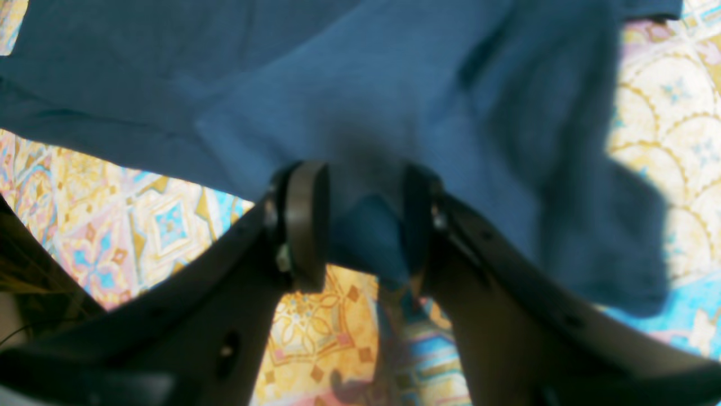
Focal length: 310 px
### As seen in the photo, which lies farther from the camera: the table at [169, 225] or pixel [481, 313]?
the table at [169, 225]

